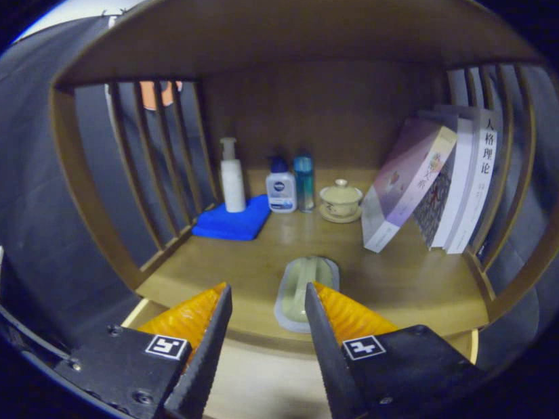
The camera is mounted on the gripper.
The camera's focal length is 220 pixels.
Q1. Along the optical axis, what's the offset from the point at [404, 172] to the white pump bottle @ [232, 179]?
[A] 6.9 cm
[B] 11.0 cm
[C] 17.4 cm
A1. [C] 17.4 cm

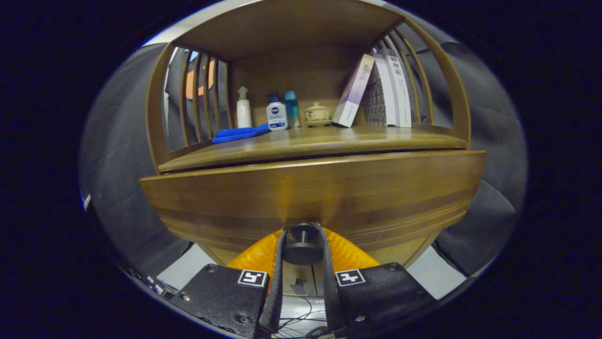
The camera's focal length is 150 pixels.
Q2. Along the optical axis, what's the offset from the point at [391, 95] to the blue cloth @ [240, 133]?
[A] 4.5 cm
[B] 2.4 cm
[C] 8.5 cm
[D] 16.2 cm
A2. [C] 8.5 cm

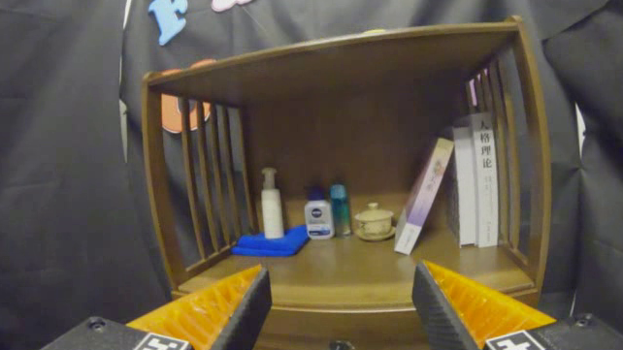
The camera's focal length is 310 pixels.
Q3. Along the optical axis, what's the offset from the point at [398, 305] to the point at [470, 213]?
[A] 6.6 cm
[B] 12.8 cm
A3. [B] 12.8 cm

